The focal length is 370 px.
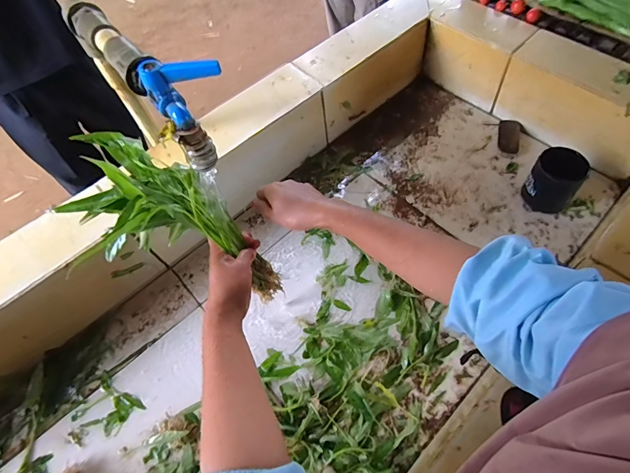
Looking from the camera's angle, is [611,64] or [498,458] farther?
[611,64]

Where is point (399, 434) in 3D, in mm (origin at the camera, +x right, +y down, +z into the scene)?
(115, 265, 484)

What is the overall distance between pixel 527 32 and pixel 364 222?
561mm

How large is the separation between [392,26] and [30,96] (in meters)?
0.93

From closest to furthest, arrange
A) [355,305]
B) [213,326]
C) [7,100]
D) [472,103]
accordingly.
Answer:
[213,326], [355,305], [472,103], [7,100]

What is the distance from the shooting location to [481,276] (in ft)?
1.17

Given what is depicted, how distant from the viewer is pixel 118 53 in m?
0.39

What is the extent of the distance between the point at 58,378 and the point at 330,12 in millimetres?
1563

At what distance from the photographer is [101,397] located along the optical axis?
0.57 meters

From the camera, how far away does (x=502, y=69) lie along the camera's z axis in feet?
2.19

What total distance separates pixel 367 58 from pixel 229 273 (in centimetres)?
49.7

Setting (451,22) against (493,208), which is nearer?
(493,208)

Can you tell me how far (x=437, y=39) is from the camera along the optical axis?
2.425 feet

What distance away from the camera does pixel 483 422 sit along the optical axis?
366mm

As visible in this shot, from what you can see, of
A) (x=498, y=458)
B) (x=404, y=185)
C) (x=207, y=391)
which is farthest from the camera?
(x=404, y=185)

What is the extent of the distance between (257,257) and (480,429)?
333 mm

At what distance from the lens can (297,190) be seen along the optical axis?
467 millimetres

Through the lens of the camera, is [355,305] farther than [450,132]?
No

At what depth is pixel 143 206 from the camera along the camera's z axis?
1.424ft

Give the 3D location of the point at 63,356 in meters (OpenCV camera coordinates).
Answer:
(-0.389, 0.186, 0.606)

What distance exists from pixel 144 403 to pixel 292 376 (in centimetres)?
21.8

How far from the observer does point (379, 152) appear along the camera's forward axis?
0.75 m

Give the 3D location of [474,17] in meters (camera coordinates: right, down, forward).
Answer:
(0.322, -0.441, 0.714)
